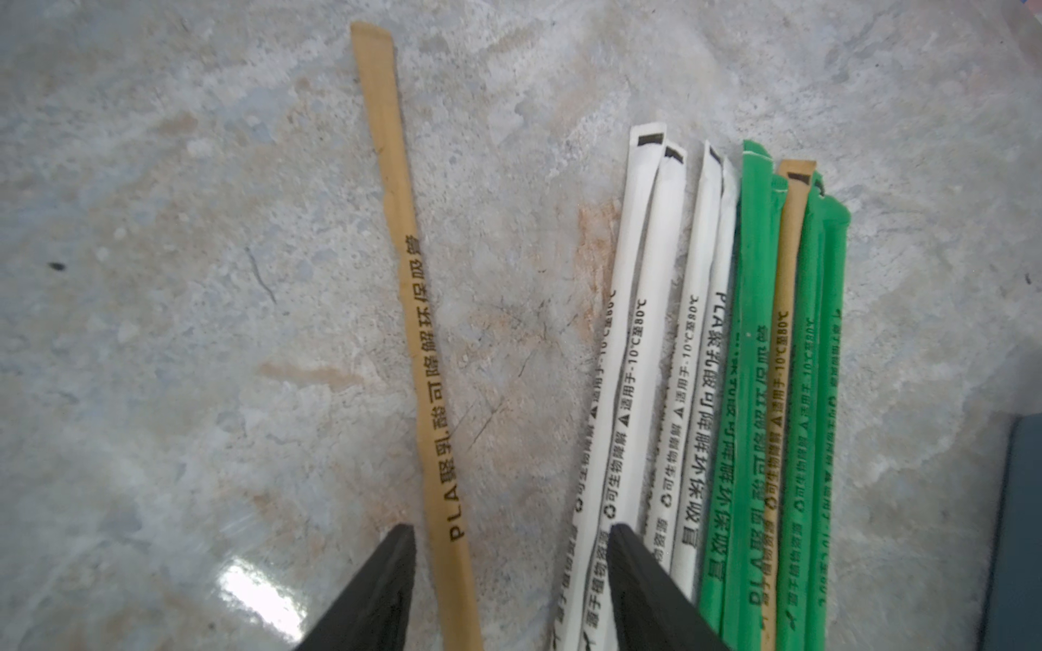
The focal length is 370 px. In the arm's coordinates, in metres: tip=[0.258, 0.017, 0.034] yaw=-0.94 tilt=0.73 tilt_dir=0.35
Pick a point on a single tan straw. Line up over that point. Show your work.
Single tan straw: pixel (419, 339)
Where the gripper would land: (497, 514)
Error right in the image: about -0.027 m
Error up in the image: about 0.051 m
Image right, in the arm's axes = (cos(yaw), sin(yaw)) = (cos(-0.94), sin(-0.94)) = (0.590, -0.808)
Image up, in the arm's axes = (-sin(yaw), cos(yaw)) = (0.808, 0.590)
Move = error right * image right + error up * image up = -0.027 * (0.590, -0.808) + 0.051 * (0.808, 0.590) = (0.025, 0.052) m
New position = tip + move = (0.258, 0.017) + (0.025, 0.052) = (0.283, 0.069) m
Length of the move = sqrt(0.025^2 + 0.052^2) = 0.058 m
Lined up before moving (within 0.02 m)? 0.058 >= 0.02, so no
